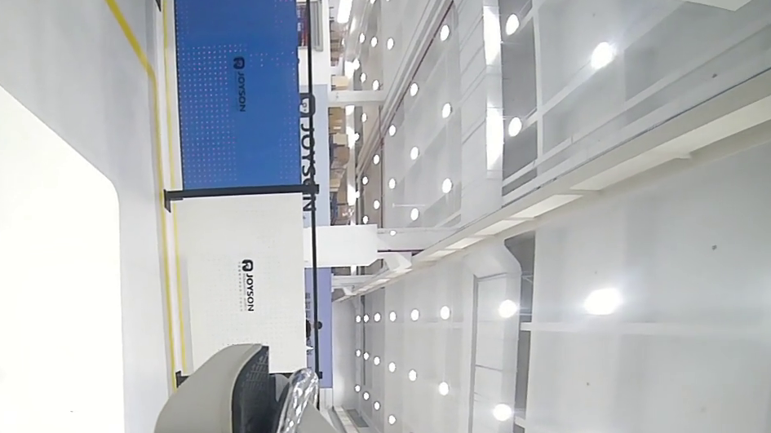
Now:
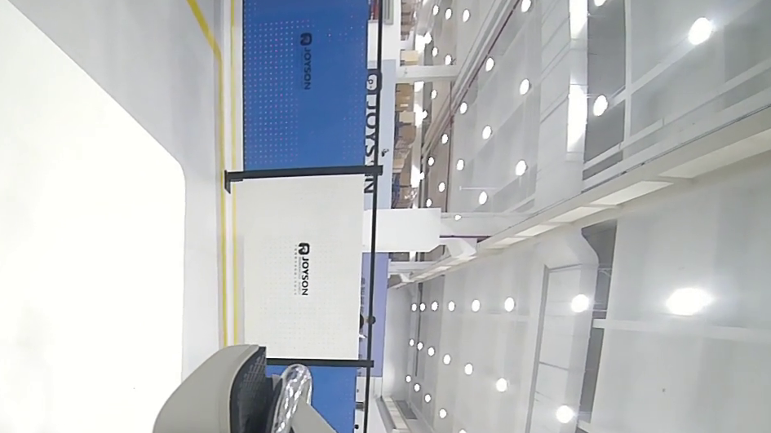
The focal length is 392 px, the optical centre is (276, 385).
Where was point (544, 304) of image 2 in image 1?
[476, 311]
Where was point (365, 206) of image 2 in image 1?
[304, 224]
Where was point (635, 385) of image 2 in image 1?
[562, 381]
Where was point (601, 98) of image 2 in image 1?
[516, 119]
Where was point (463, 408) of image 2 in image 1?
[410, 413]
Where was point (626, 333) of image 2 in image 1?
[550, 334]
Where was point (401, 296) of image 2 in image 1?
[345, 309]
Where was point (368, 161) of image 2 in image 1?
[305, 181]
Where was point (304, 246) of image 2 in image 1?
[248, 263]
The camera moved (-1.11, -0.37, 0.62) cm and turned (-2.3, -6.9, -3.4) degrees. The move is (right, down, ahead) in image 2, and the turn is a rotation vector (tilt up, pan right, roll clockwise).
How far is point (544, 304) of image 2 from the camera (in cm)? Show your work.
Match in image 1: (476, 311)
Lens distortion: small
With the camera's turn undone = (476, 311) rotated by (2.3, 6.9, 3.4) degrees = (547, 303)
Parallax in x = 547 - 544 = 3 px, too small to triangulate
Depth by eye ≈ 692.7 cm
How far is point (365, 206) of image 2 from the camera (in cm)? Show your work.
Match in image 1: (304, 224)
Lens distortion: small
With the camera's turn undone = (304, 224) rotated by (2.3, 6.9, 3.4) degrees = (363, 206)
Parallax in x = 363 - 365 = -2 px, too small to triangulate
Depth by eye ≈ 279.9 cm
